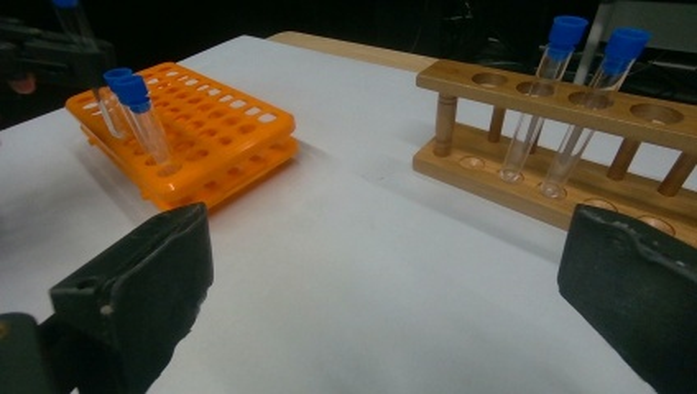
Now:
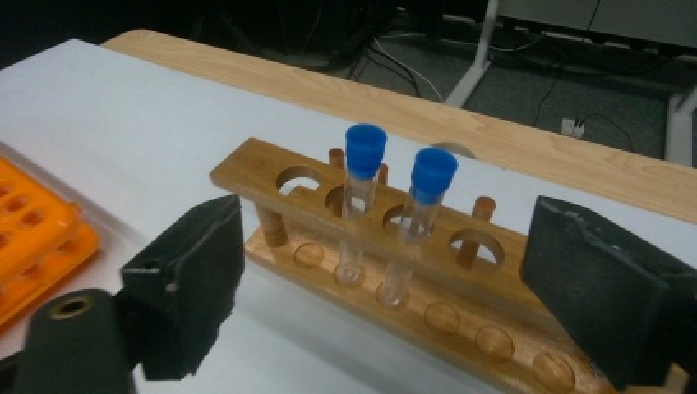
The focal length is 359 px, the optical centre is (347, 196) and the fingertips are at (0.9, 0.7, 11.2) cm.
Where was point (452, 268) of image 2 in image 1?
[638, 121]
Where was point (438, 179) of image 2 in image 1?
[632, 42]
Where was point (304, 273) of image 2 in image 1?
[470, 173]
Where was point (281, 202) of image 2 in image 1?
[481, 89]
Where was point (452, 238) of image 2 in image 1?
[632, 108]
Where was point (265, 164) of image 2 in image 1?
[459, 71]
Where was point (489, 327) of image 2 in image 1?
[647, 216]
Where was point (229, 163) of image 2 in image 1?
[431, 70]
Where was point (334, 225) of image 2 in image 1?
[527, 100]
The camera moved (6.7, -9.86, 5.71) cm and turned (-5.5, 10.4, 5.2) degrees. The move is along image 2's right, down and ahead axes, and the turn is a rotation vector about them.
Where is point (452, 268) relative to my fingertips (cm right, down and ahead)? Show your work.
Same point in image 1: (638, 121)
Lens distortion: small
Corrected for the turn = (638, 121) rotated by (5.5, -10.4, -5.2) degrees = (540, 74)
Parallax in y = 74 - 268 = -194 px
Pixels from centre = 74 - 196 = -122 px
Depth = (focal length × move down - pixels from centre × move ahead) / parallax = (359 × (-9.86) - (-122) × 5.71) / (-194) = (-3539.74 - (-696.62)) / (-194) = -2843.12 / (-194) = 14.7 cm
Right of the camera = (x - centre x) × depth / focal length = (452 - 347) × 14.7 / 359 = 4.3 cm
Down from the camera = (y - centre y) × depth / focal length = (268 - 196) × 14.7 / 359 = 2.9 cm
From the fingertips = (right, down, depth) - fingertips = (4.3, 2.9, 14.7) - (0.9, 0.7, 11.2) = (3.4, 2.2, 3.5) cm
Would closing now pinch that exact spot? no
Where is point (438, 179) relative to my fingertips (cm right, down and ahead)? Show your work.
Same point in image 1: (632, 42)
Lens distortion: small
Corrected for the turn = (632, 42) rotated by (5.5, -10.4, -5.2) degrees = (534, -1)
Parallax in y = -1 - 179 = -180 px
Pixels from centre = -1 - 196 = -197 px
Depth = (focal length × move down - pixels from centre × move ahead) / parallax = (359 × (-9.86) - (-197) × 5.71) / (-180) = (-3539.74 - (-1124.87)) / (-180) = -2414.87 / (-180) = 13.4 cm
Right of the camera = (x - centre x) × depth / focal length = (438 - 347) × 13.4 / 359 = 3.4 cm
Down from the camera = (y - centre y) × depth / focal length = (179 - 196) × 13.4 / 359 = -0.6 cm
From the fingertips = (right, down, depth) - fingertips = (3.4, -0.6, 13.4) - (0.9, 0.7, 11.2) = (2.5, -1.3, 2.2) cm
Would closing now pinch that exact spot? no
